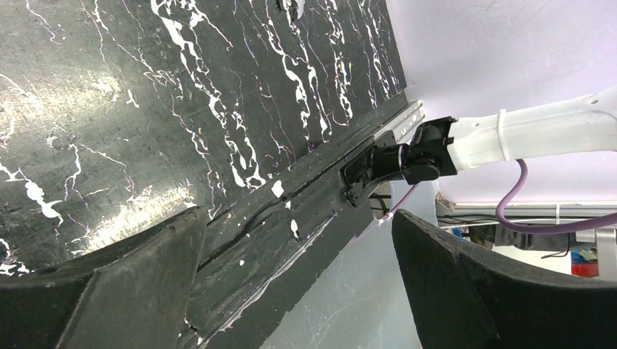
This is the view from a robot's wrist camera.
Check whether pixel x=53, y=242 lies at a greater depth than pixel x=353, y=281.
No
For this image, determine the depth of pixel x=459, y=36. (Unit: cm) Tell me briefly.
In this image, the depth of pixel x=459, y=36 is roughly 63.8 centimeters.
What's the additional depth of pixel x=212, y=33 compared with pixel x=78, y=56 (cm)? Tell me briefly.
The distance from the camera to pixel x=212, y=33 exceeds that to pixel x=78, y=56 by 9.3 centimeters.
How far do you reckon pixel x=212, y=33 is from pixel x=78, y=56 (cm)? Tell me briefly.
Between pixel x=212, y=33 and pixel x=78, y=56, the distance is 13.4 centimeters.
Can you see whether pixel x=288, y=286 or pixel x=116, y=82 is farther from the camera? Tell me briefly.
Seen from the camera, of pixel x=288, y=286 and pixel x=116, y=82 the further one is pixel x=288, y=286.
